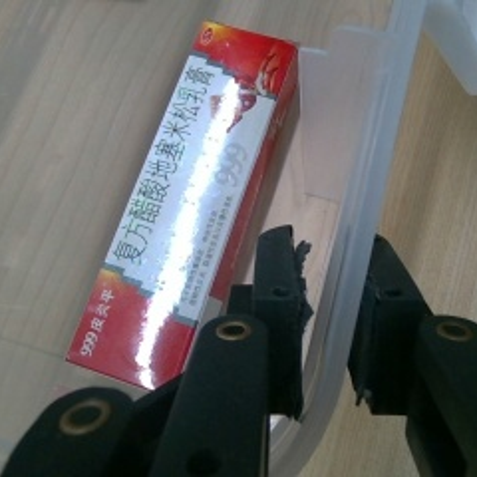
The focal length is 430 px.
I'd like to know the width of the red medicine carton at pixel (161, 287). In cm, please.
4.3 centimeters
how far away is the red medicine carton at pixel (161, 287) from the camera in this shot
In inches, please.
5.9 inches
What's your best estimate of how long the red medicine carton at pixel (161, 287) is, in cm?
13.9 centimeters
